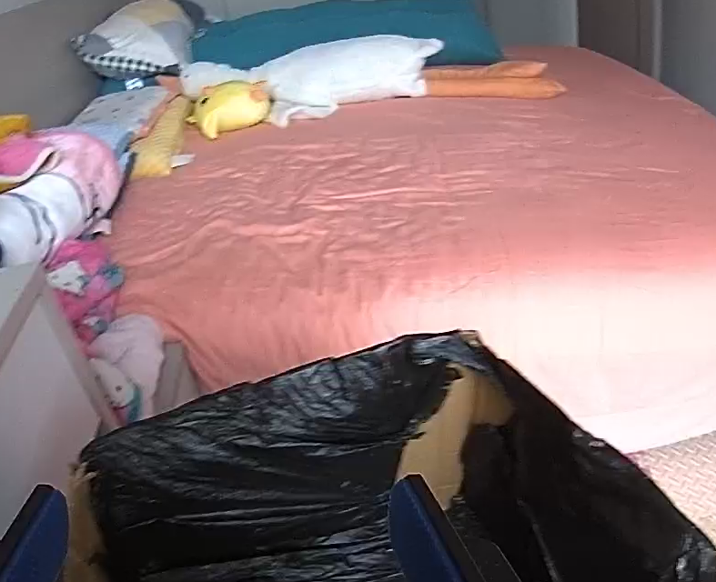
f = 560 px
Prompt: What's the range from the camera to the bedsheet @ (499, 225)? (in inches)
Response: It's 38.2 inches away.

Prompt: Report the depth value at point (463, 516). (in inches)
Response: Its depth is about 20.5 inches.

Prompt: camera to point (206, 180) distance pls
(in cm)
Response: 119.3 centimeters or so.

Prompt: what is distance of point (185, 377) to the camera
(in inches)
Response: That's 31.6 inches.

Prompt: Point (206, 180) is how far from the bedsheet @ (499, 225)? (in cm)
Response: Somewhere around 63.5 centimeters.

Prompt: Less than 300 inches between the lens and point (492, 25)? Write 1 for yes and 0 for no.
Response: 1

